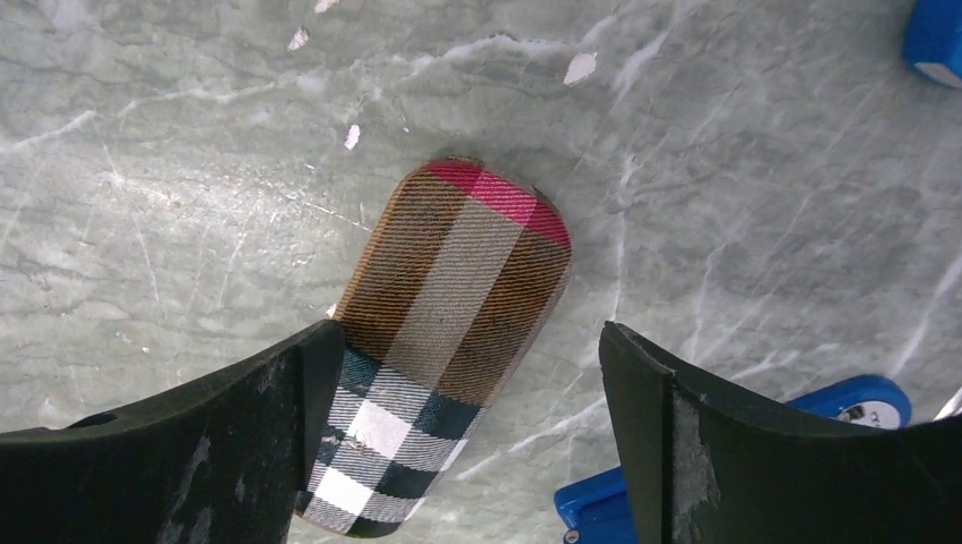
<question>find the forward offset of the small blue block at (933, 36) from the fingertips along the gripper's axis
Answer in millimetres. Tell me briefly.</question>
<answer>Around 56 mm forward.</answer>
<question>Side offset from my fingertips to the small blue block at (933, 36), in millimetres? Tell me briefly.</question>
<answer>129 mm to the right, approximately.</answer>
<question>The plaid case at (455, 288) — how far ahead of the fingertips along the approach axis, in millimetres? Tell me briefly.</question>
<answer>Still 6 mm.</answer>
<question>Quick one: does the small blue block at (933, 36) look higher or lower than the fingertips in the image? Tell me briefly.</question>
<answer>The small blue block at (933, 36) is higher in the image.</answer>
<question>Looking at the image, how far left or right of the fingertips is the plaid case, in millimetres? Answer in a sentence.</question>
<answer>It's 4 mm to the left.</answer>
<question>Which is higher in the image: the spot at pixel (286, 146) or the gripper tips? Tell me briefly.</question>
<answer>The spot at pixel (286, 146) is higher in the image.</answer>
